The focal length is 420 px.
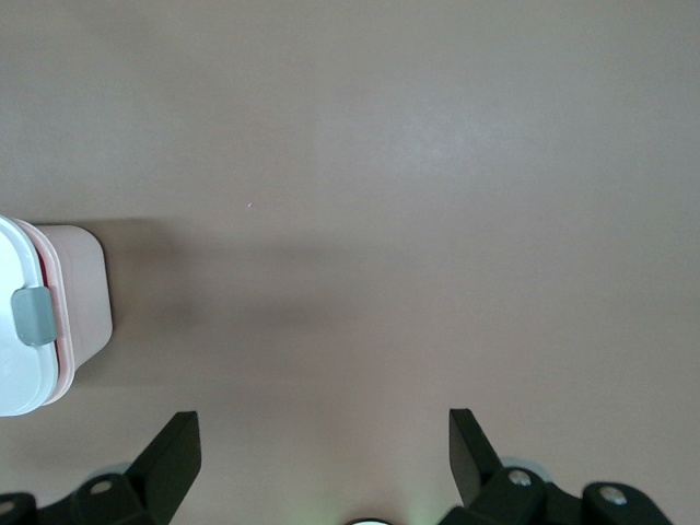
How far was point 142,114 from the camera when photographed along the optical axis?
593mm

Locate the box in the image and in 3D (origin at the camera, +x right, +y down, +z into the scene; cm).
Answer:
(82, 295), at (-35.3, 4.1, 54.9)

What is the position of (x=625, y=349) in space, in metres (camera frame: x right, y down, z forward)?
(0.413, 0.129, 0.636)

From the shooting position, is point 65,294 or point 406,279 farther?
point 406,279

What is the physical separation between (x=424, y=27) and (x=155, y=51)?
0.37 meters

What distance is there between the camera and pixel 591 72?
1.844 feet

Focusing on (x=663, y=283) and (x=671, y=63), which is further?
(x=663, y=283)

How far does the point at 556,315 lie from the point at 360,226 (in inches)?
12.64

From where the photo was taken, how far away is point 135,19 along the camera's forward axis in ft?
1.86

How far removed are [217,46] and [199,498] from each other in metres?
0.71

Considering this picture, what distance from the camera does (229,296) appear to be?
0.64 m

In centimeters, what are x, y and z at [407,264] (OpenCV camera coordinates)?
(8.0, 0.0, 62.2)

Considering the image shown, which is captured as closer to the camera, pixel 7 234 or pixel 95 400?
pixel 7 234

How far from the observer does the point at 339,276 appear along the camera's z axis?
0.63 meters

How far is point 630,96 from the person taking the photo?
22.30 inches

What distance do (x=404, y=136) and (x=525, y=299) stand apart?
298mm

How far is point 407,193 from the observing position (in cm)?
60.2

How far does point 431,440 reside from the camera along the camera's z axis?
26.65 inches
